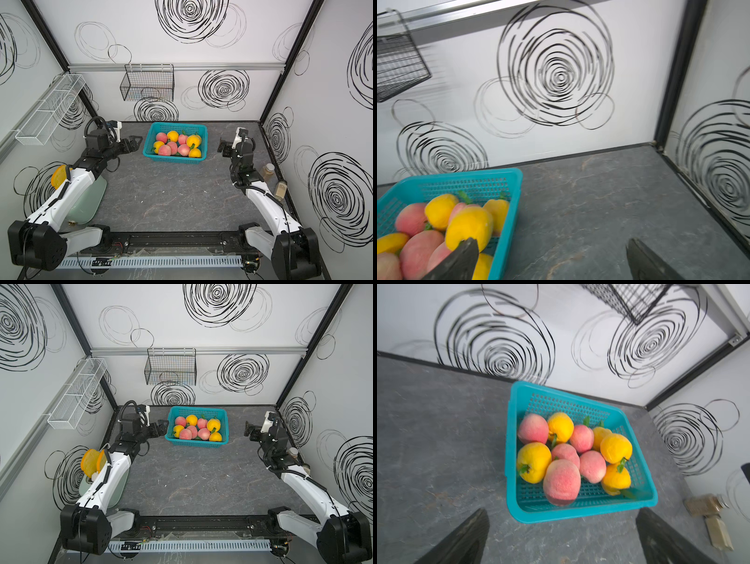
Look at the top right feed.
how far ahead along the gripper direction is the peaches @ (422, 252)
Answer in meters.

0.115m

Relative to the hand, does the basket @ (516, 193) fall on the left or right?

left

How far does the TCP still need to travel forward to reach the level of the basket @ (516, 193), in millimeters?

178mm

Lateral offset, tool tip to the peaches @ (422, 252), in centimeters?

25.8cm to the left

